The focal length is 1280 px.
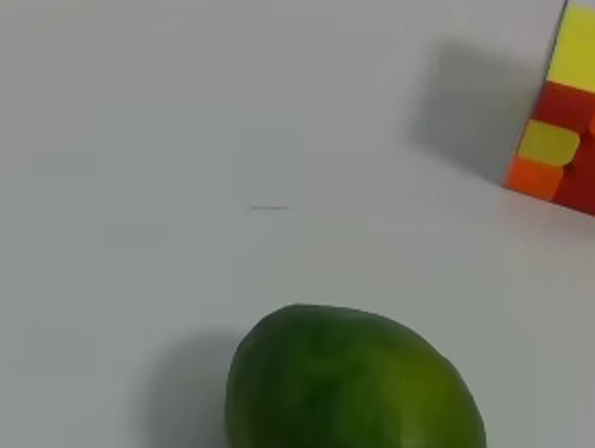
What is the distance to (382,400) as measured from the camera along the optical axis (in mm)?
253

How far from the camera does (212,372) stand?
0.318 metres

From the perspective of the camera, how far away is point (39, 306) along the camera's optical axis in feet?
1.085

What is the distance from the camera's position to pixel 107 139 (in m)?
0.371

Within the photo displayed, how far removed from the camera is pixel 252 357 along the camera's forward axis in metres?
0.271

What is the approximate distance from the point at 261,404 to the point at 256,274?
7.8cm

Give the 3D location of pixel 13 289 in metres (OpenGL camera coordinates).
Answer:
(-0.074, -0.017, -0.334)

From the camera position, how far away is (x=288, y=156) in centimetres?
36.9

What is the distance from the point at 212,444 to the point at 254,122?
0.110m

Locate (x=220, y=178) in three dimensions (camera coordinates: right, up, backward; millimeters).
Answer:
(-22, 13, -362)

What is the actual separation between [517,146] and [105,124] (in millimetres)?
118

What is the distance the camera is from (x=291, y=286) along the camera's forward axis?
33.5 cm

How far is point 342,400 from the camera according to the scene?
0.254m

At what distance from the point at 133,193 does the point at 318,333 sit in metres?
0.110

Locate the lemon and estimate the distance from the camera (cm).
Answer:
(357, 429), 25.1 cm
